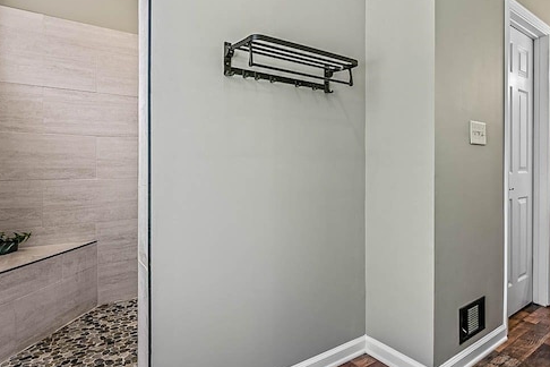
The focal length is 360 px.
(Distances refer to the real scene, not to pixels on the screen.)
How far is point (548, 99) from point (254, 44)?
254cm

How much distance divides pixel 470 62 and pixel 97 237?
293cm

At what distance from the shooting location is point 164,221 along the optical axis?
151cm

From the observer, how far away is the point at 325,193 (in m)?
2.04

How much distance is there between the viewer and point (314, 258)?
6.57ft

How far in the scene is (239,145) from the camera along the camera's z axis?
5.61ft

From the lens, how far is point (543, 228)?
2.88 meters

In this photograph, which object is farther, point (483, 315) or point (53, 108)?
point (53, 108)

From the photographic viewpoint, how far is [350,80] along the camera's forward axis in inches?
80.5

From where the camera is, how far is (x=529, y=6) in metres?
2.51

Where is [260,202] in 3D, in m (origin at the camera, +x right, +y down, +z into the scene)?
(-0.07, 0.09, 1.79)

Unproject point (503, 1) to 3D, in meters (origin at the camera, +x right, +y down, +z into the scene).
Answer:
(1.46, -1.16, 2.24)

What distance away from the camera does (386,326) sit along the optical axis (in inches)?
83.0

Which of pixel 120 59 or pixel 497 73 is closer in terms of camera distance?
pixel 497 73

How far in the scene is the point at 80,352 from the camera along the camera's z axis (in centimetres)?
219

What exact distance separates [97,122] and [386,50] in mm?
2248

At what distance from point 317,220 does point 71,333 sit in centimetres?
184

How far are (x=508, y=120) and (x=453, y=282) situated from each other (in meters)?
1.24

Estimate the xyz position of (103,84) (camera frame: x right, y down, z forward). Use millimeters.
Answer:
(-1381, -800, 2888)

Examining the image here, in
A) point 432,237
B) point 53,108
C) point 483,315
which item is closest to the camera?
point 432,237

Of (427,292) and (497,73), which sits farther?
(497,73)

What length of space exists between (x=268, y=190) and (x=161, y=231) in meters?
0.57

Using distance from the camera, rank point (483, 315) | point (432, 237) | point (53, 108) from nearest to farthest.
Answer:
point (432, 237) < point (483, 315) < point (53, 108)
